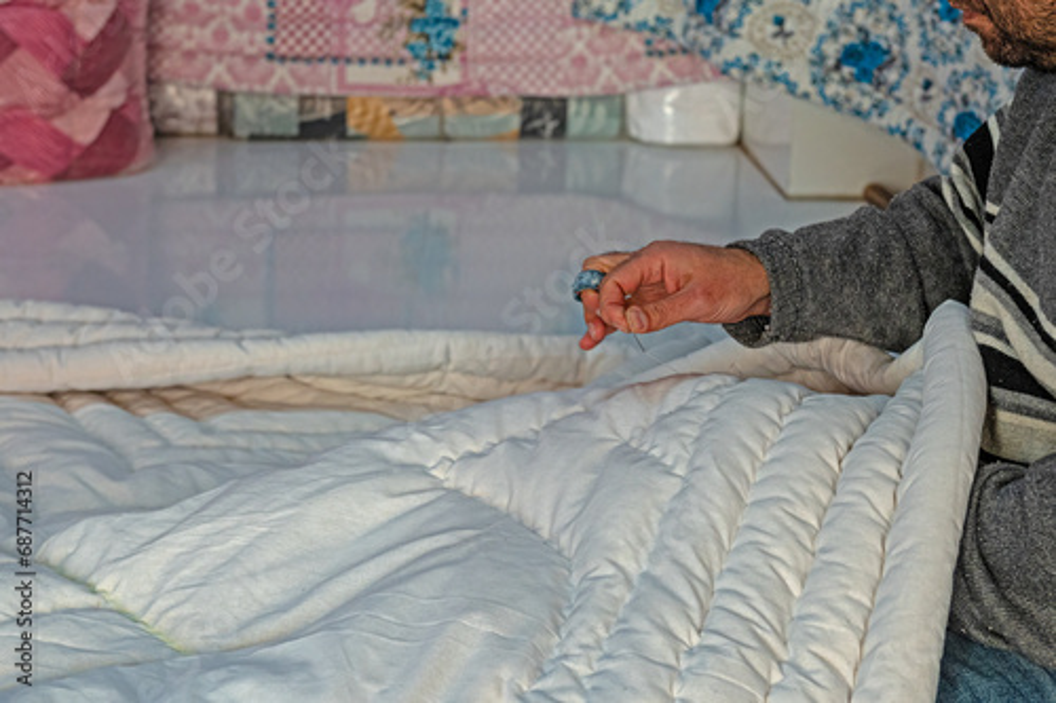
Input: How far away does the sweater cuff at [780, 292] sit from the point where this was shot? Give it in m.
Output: approx. 2.01m
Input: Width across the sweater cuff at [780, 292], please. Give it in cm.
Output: approx. 11cm
